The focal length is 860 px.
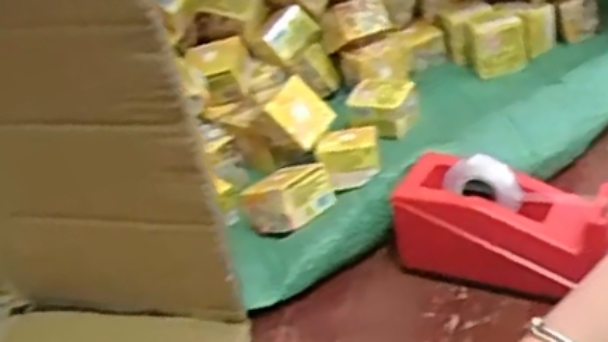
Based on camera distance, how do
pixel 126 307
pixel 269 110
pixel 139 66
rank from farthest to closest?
pixel 269 110, pixel 126 307, pixel 139 66

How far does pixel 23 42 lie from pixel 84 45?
42 mm

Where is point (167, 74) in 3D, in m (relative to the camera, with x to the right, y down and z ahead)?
(-0.070, -0.050, 0.469)

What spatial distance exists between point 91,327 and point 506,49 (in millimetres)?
425

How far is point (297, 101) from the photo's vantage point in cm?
68.9

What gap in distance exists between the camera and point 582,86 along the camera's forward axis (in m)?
0.660

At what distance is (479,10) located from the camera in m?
0.795

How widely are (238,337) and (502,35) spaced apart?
37.6 centimetres

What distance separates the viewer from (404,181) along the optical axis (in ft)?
1.843

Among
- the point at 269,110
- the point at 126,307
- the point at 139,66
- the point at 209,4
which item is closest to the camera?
the point at 139,66

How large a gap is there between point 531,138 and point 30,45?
1.099 ft

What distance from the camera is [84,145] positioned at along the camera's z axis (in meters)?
0.519

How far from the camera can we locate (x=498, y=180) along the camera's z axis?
527mm

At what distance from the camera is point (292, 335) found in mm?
557

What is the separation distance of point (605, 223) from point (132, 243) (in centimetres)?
29.3

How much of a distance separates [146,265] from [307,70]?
0.280 meters

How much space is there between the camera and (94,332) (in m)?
0.591

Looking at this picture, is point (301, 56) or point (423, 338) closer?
point (423, 338)

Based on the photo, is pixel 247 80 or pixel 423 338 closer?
pixel 423 338

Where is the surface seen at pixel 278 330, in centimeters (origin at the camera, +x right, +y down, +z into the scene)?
(-1.6, 10.5, 56.3)

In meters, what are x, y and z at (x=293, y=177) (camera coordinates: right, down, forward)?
(-0.006, 0.005, 0.621)

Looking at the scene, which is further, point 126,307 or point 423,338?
point 126,307

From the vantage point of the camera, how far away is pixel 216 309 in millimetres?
563
